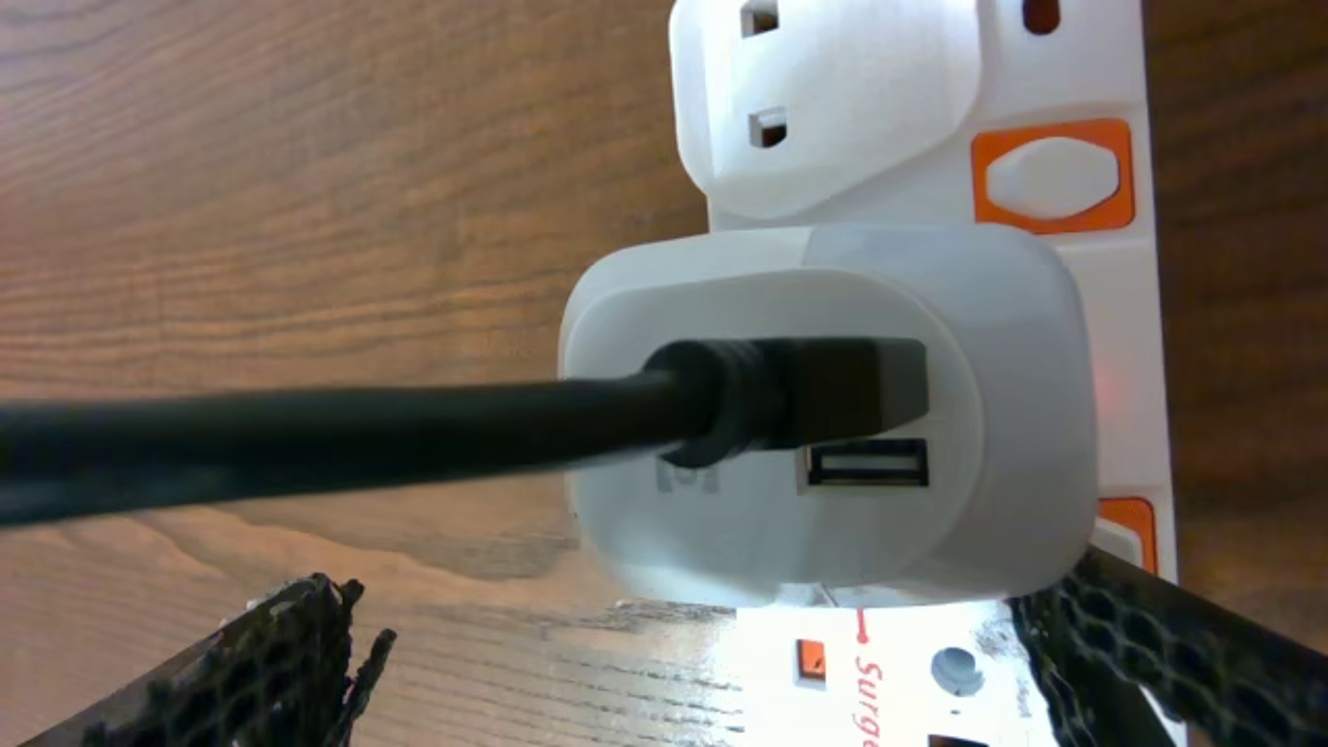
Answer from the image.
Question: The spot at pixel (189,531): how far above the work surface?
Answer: 0 mm

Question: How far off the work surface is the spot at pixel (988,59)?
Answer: 28 mm

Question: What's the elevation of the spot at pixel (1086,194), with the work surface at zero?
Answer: 23 mm

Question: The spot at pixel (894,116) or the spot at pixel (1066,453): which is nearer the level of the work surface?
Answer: The spot at pixel (894,116)

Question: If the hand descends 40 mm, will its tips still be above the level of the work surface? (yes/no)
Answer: Yes

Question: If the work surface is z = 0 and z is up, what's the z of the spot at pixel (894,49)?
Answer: 31 mm

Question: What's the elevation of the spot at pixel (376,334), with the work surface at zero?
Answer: 0 mm

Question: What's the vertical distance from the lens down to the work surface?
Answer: 135 mm

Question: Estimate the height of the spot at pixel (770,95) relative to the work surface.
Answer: 30 mm

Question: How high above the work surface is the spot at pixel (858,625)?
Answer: 26 mm

